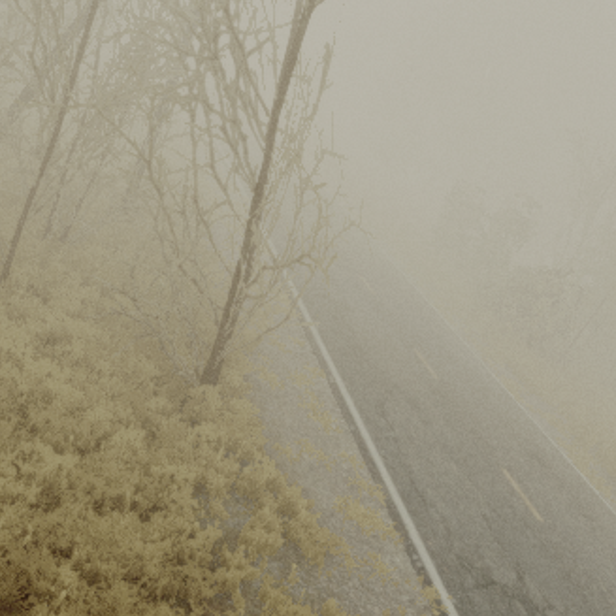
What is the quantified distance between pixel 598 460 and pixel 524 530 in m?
7.95

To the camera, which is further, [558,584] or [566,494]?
[566,494]

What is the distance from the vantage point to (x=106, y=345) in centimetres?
1000

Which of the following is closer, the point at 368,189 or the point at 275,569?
the point at 275,569

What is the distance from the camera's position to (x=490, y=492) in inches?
478

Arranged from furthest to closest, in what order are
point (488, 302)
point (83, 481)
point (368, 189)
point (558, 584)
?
1. point (368, 189)
2. point (488, 302)
3. point (558, 584)
4. point (83, 481)

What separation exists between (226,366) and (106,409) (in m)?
3.22

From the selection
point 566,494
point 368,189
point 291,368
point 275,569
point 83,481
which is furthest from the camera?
point 368,189

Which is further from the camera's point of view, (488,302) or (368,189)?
(368,189)

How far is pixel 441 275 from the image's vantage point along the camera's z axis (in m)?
28.2

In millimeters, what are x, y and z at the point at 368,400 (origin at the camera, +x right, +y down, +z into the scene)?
(1269, 2079, 13252)

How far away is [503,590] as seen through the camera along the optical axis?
373 inches

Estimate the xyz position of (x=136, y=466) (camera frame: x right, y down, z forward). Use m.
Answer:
(-2.31, 2.14, 7.72)

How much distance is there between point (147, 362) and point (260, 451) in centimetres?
238

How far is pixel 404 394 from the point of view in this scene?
47.2 ft

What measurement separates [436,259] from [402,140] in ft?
82.7

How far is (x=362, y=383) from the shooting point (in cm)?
1389

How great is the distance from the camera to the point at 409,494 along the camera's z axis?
1069 cm

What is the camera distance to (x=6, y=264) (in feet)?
30.9

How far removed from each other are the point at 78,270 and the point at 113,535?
21.9ft

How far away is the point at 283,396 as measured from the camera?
11.9 m
